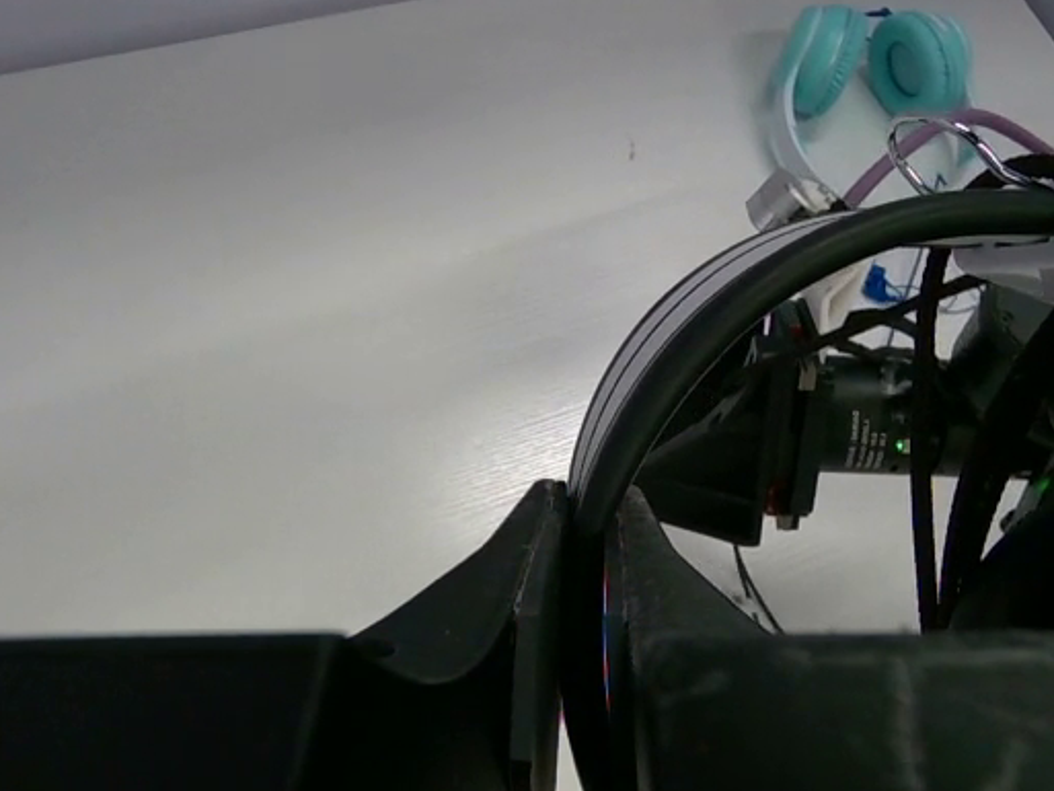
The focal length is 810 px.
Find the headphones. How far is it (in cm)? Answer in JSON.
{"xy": [917, 60], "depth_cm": 63.8}
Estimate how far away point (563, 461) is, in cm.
52.5
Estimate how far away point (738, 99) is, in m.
0.663
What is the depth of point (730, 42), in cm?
68.4
